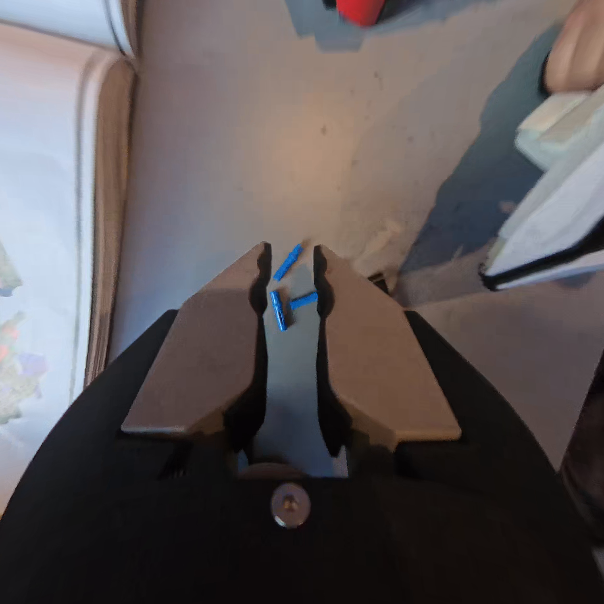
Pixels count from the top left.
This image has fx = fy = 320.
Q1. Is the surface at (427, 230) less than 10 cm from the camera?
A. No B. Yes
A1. A

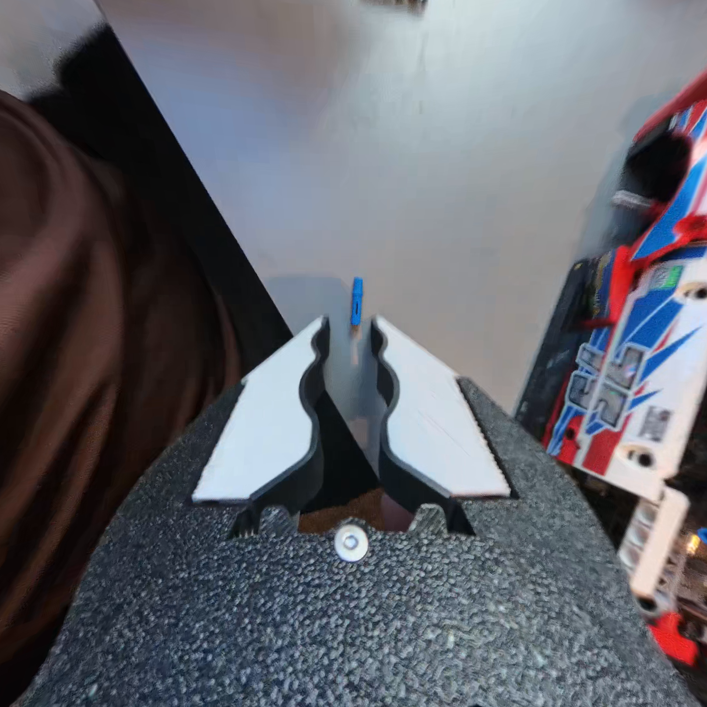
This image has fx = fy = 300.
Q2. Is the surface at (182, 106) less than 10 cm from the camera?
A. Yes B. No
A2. B

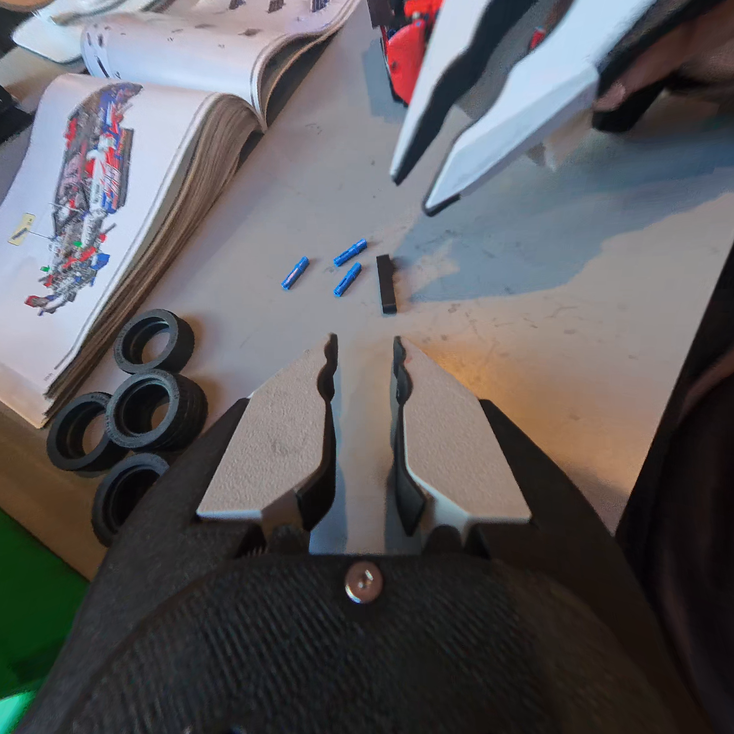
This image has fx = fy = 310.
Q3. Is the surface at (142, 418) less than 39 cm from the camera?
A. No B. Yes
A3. B

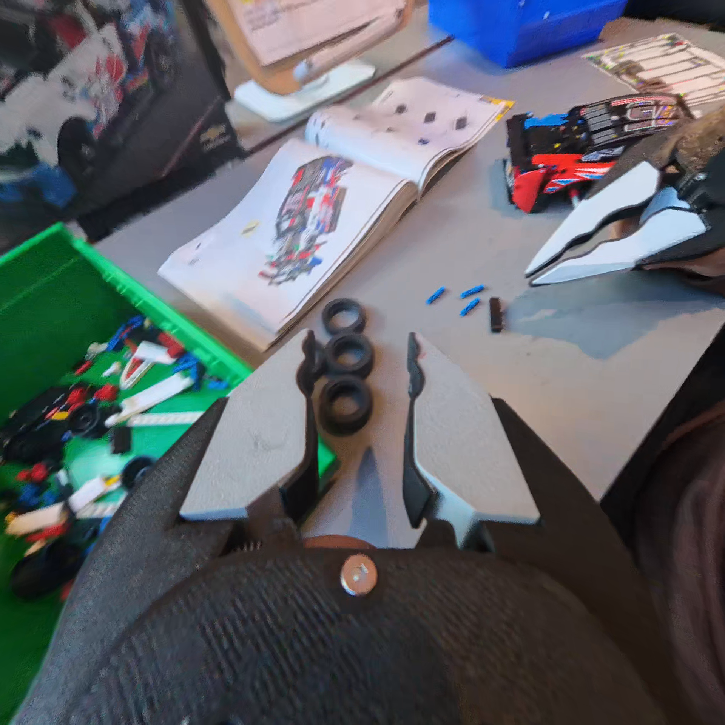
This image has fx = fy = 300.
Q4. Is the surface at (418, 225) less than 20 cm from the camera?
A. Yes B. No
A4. B

